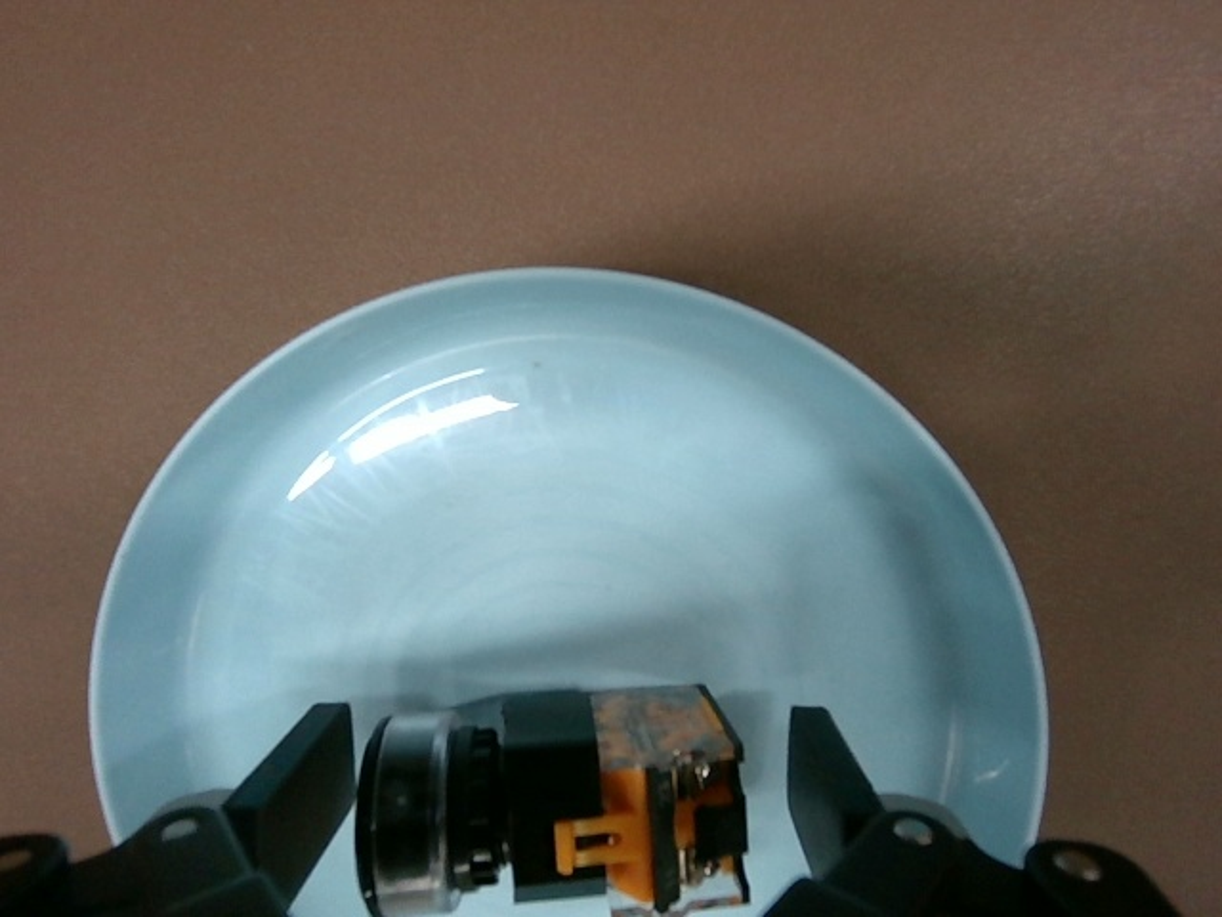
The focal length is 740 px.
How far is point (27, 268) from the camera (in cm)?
15.4
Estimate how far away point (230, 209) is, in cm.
15.0
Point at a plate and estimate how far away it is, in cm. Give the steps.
Location: (548, 476)
Opposite edges: (129, 527), (1034, 634)
Apparent size = sqrt((1034 - 129)**2 + (634 - 527)**2) = 911 px
Actual size ~ 17.0 cm
Depth = focal length * actual size / apparent size = 740 * 17.0 / 911 = 13.8 cm
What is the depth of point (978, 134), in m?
0.14
